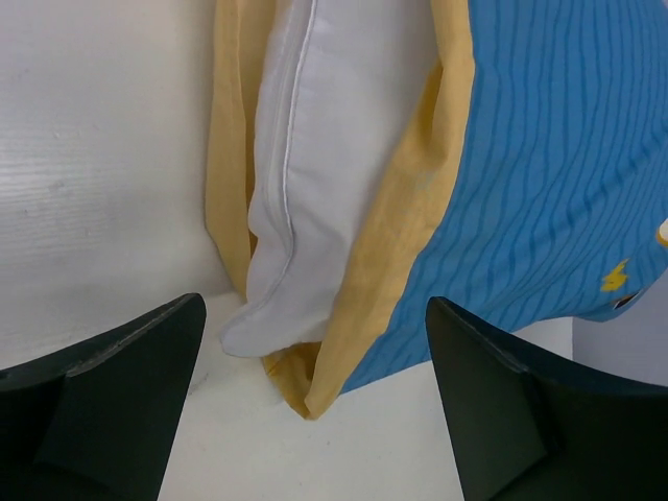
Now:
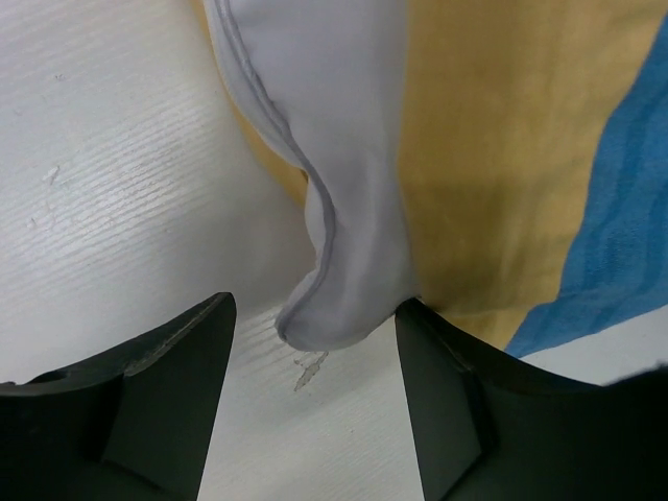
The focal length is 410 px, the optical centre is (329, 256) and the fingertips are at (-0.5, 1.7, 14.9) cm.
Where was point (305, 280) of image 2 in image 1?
[248, 301]
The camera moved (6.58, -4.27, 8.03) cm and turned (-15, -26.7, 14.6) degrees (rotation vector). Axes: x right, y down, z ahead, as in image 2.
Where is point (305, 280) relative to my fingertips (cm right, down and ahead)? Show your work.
Match in image 1: (248, 301)
Lens distortion: small
Corrected for the turn = (248, 301) rotated by (15, 26.7, -14.6) degrees = (442, 186)
Parallax in x = 442 - 305 = 137 px
Pixels from centre = 442 - 329 = 113 px
Depth = (focal length * move right - pixels from centre * move ahead) / parallax = (410 * 6.58 - 113 * 8.03) / 137 = (2697.8 - 907.39) / 137 = 1790.41 / 137 = 13.1 cm
Right of the camera = (x - centre x) * depth / focal length = (305 - 329) * 13.1 / 410 = -0.8 cm
Down from the camera = (y - centre y) * depth / focal length = (280 - 256) * 13.1 / 410 = 0.8 cm
Offset = (right, down, depth) - fingertips = (-0.8, 0.8, 13.1) - (-0.5, 1.7, 14.9) = (-0.3, -0.9, -1.8) cm
Between the fingers? no
